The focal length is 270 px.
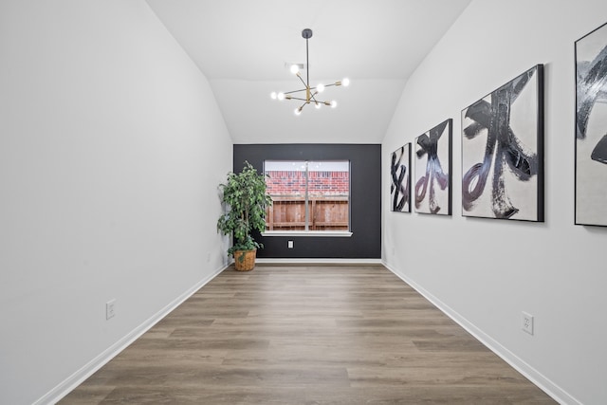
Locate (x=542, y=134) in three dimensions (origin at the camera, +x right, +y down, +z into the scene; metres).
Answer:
(1.47, -0.42, 1.68)

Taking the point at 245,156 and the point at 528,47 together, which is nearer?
the point at 528,47

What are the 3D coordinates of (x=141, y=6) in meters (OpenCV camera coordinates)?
(-1.43, -1.73, 2.42)

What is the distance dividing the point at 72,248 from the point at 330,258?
417cm

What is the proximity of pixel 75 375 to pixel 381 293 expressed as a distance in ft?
9.71

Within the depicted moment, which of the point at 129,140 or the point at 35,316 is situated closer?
the point at 35,316

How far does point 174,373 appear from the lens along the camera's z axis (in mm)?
1812

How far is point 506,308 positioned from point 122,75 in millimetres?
3383

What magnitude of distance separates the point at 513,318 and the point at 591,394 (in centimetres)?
55

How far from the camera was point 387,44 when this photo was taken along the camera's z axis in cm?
315

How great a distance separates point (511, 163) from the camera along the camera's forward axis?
191cm

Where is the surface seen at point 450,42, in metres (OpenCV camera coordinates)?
(1.51, -1.65, 2.83)

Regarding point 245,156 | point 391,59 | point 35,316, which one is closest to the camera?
point 35,316

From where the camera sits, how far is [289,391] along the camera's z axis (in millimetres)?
1640

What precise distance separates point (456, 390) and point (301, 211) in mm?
4186

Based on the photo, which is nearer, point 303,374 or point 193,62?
point 303,374

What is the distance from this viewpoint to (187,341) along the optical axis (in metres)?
2.23

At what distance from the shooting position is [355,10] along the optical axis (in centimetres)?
258

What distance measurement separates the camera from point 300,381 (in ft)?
5.66

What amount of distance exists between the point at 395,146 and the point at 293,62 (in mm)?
2113

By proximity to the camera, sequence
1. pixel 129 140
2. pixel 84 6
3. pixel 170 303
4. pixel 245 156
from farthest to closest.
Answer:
pixel 245 156 → pixel 170 303 → pixel 129 140 → pixel 84 6

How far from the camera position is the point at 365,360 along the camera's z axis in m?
1.95

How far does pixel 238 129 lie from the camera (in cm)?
496
